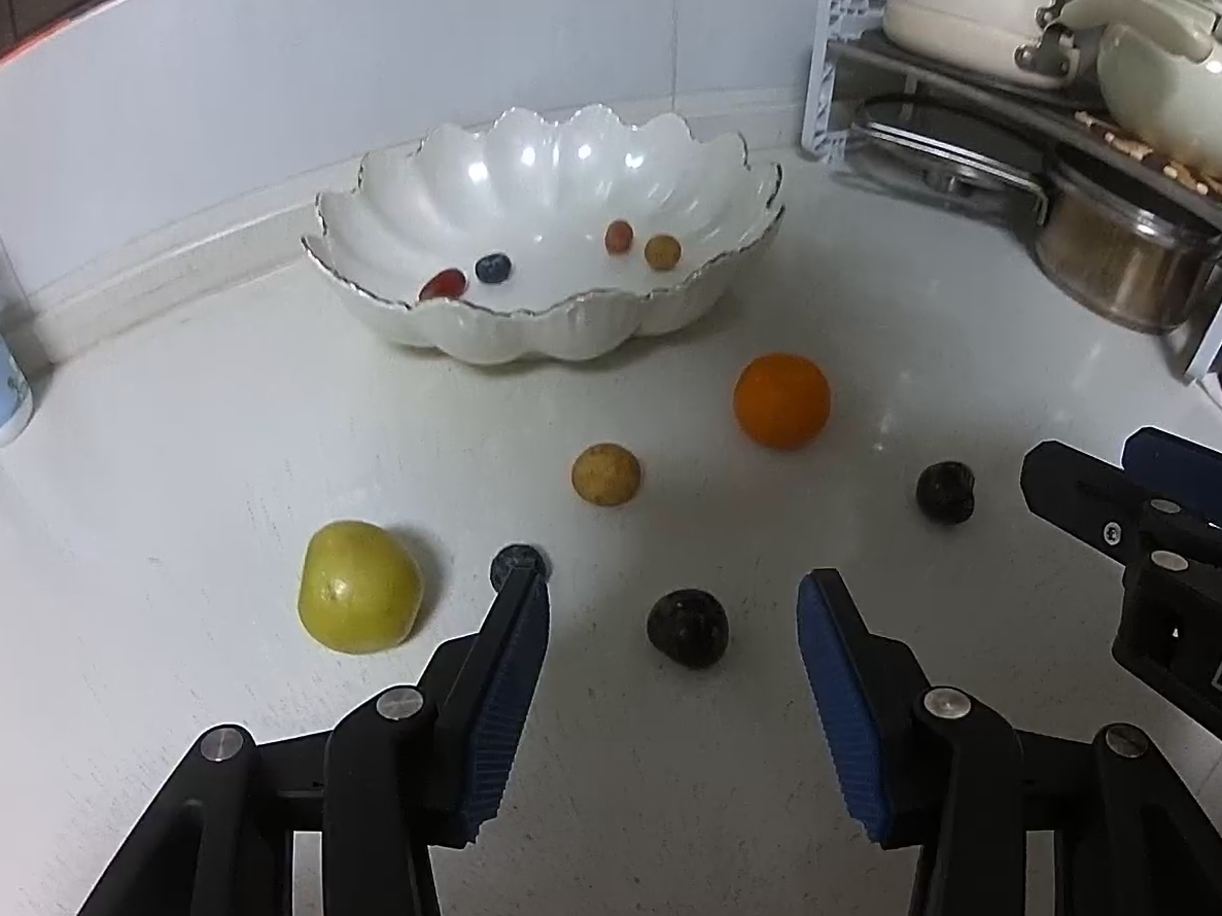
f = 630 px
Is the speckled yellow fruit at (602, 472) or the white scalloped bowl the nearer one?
The speckled yellow fruit sits closer.
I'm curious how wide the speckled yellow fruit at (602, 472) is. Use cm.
Approximately 2.8 cm.
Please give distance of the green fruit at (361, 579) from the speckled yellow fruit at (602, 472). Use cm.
The distance is about 10.4 cm.
